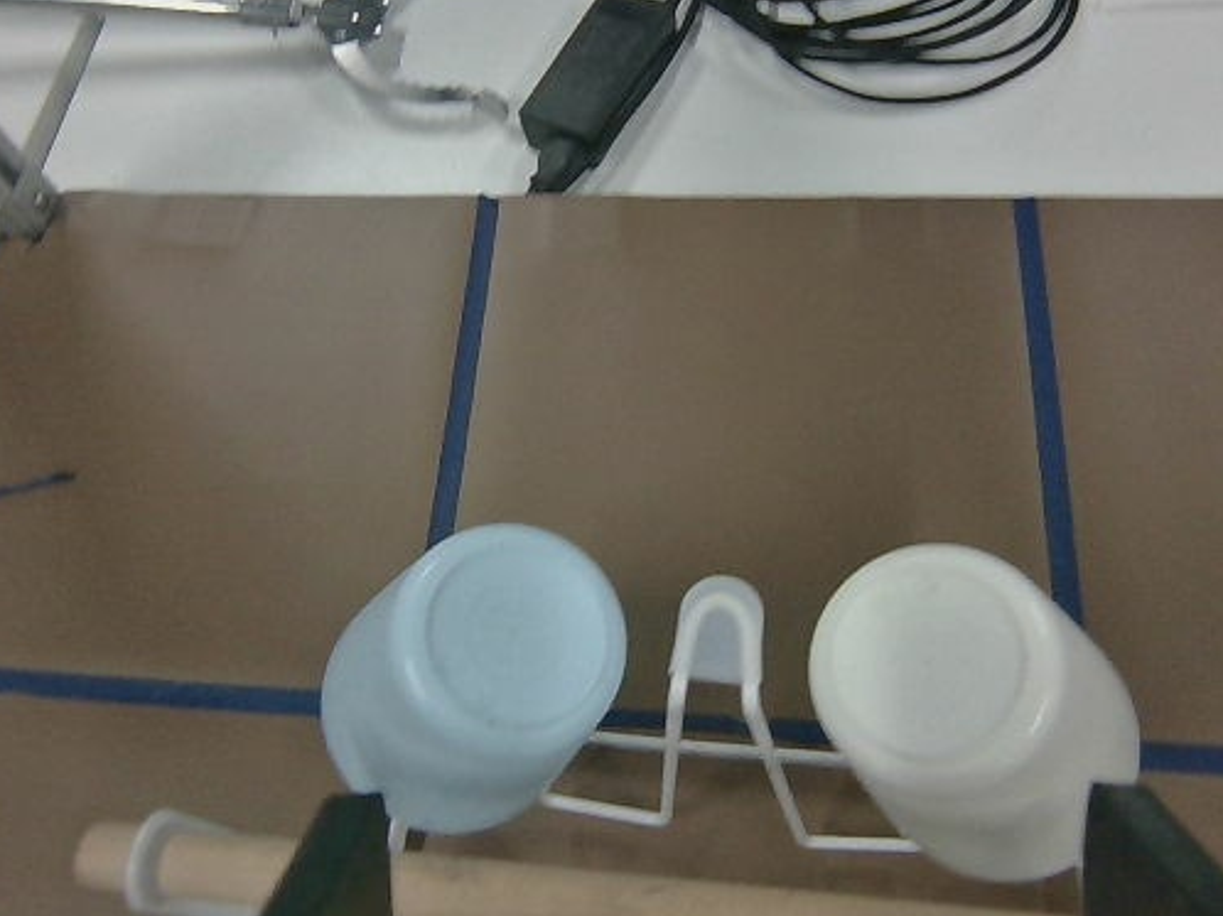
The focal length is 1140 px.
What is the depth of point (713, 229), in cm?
50.4
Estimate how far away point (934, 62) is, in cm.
62.7
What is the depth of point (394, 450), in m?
0.471
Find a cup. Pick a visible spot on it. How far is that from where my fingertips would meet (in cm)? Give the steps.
Where the fingertips would meet: at (730, 816), depth ≈ 16.0 cm
Cup: at (475, 676), depth ≈ 27.4 cm
Forward = object depth - fingertip depth = 27.4 - 16.0 = 11.4 cm
Right of the fingertips ≈ -5.3 cm
Down from the fingertips ≈ 0.7 cm
Total distance = √(forward² + right² + down²) = √(11.4² + (-5.3)² + 0.7²) = 12.6 cm
